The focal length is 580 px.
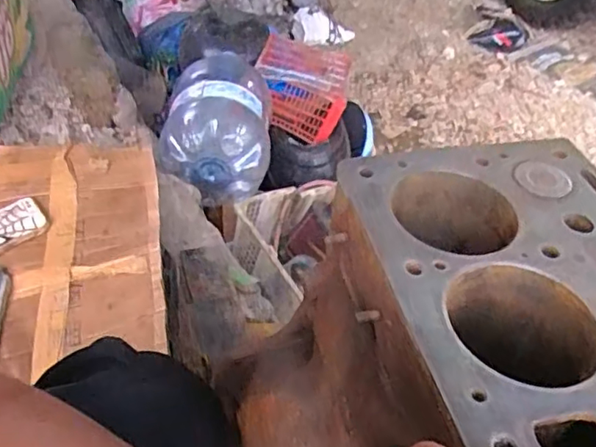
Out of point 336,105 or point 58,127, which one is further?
point 336,105

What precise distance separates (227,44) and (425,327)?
4.440ft

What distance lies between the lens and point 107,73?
1.25 m

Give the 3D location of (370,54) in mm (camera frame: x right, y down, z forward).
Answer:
(341, -810, 2777)

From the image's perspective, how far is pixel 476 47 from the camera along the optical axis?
2.74 meters

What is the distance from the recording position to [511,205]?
0.39 m

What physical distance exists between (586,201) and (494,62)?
2.48 metres

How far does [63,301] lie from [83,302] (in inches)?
1.18

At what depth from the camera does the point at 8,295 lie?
2.606ft

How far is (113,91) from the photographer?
126.6 cm

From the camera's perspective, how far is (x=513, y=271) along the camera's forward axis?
35.5 centimetres

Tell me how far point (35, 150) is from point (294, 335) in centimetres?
62.1

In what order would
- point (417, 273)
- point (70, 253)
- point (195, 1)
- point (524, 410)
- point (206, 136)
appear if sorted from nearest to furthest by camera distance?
point (524, 410)
point (417, 273)
point (70, 253)
point (206, 136)
point (195, 1)

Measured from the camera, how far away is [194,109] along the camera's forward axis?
1.13 meters

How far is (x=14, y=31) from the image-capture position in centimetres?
104.0

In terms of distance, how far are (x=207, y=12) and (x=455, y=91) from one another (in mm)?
1365

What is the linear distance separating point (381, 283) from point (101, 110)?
41.05 inches

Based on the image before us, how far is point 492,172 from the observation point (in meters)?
0.41

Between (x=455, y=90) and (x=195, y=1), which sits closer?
(x=195, y=1)

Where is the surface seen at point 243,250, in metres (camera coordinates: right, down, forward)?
(-0.126, 0.062, 1.322)

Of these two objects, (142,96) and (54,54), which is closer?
(54,54)

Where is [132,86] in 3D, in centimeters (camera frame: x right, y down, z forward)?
(-43.0, -35.6, 145.8)

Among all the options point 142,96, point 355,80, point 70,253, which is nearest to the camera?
point 70,253
